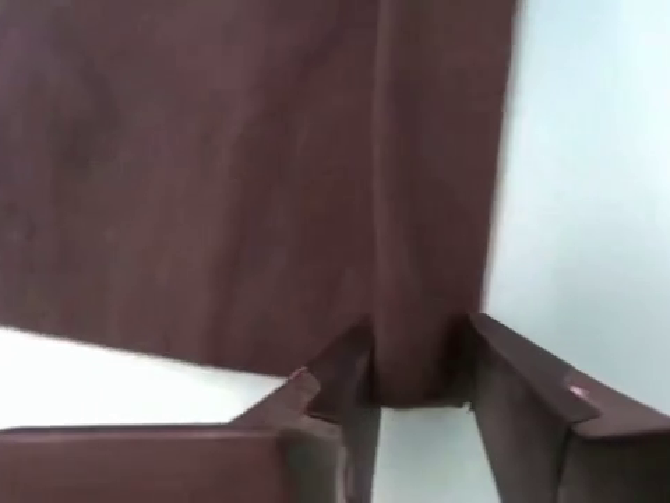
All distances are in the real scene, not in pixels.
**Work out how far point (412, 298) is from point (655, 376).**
2.4in.

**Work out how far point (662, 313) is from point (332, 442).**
3.6in.

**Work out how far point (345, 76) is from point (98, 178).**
3.5in.

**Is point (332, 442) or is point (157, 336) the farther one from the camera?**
Point (157, 336).

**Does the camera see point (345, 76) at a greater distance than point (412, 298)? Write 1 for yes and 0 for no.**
1

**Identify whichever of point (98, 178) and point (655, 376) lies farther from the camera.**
Point (98, 178).

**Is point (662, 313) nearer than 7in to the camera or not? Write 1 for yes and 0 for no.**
1

